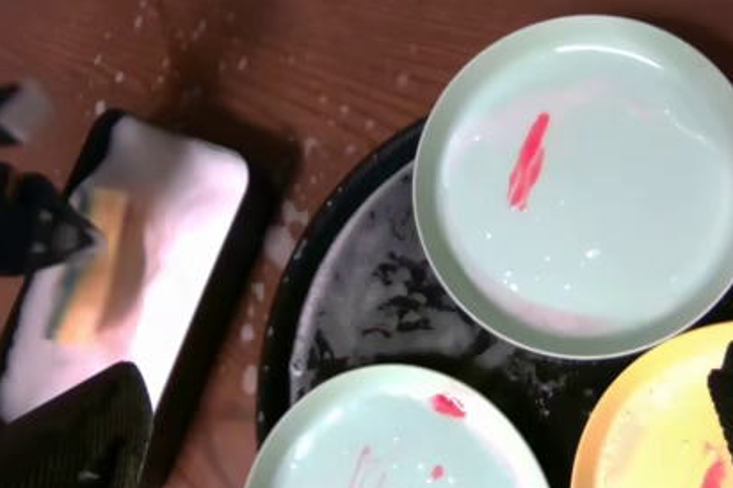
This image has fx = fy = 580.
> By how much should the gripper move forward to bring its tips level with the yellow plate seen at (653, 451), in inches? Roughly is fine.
roughly 5 inches
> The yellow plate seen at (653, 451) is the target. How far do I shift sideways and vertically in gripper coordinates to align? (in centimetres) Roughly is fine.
right by 12 centimetres, down by 16 centimetres
